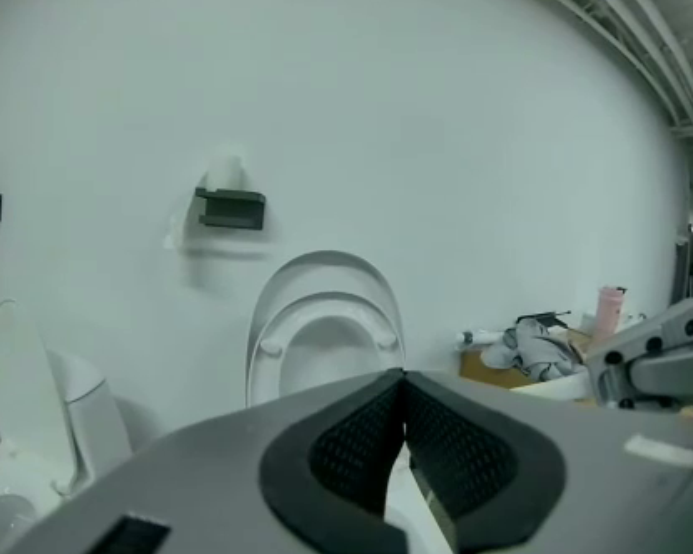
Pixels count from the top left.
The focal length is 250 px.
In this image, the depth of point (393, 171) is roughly 75.5cm.
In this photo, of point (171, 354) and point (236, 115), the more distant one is point (171, 354).
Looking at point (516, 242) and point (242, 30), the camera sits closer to point (242, 30).
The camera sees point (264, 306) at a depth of 54.2cm.
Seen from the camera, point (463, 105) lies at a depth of 73.8cm.
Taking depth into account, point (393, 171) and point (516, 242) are 59.0cm apart.
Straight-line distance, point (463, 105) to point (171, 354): 134.0cm.
